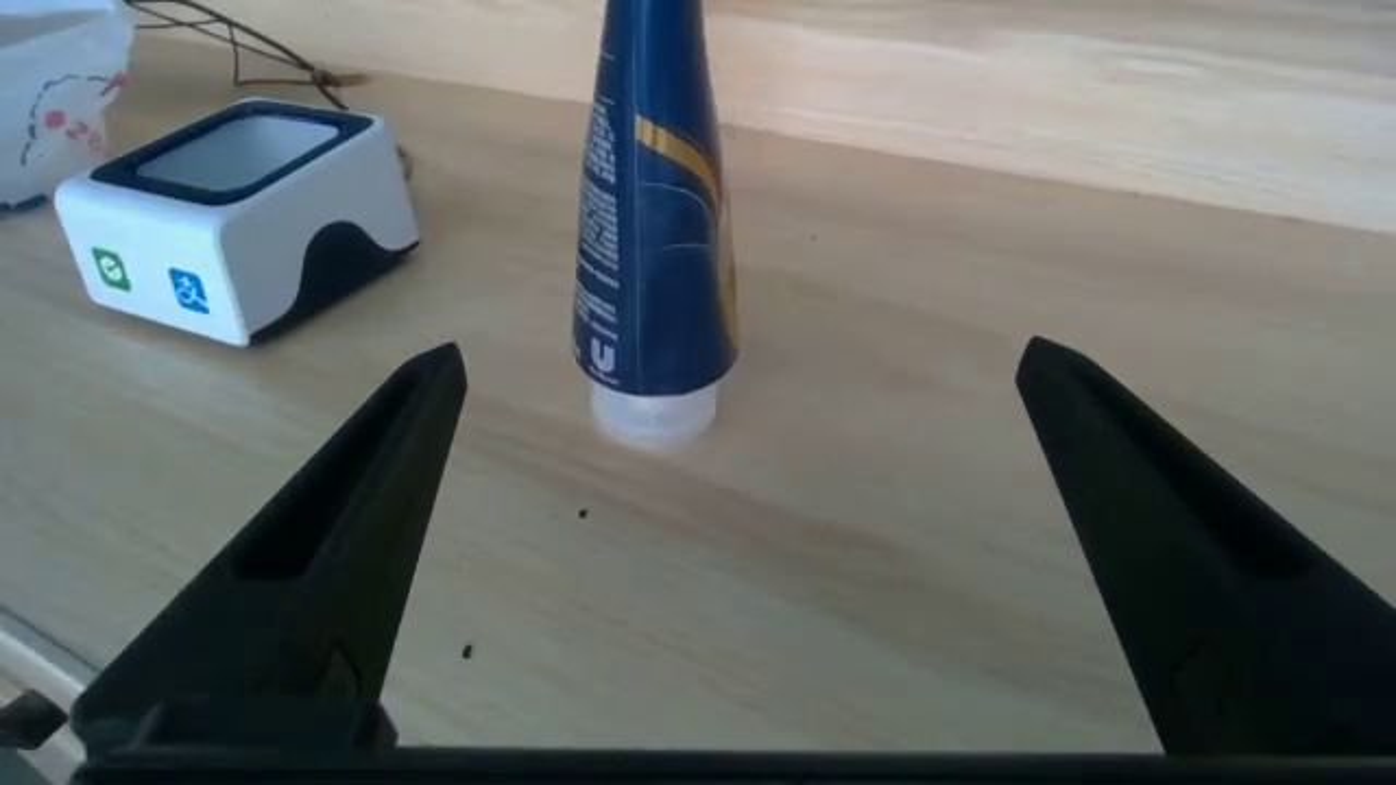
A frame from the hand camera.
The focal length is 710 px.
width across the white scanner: 151 millimetres
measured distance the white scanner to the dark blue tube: 186 millimetres
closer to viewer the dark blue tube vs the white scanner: the dark blue tube
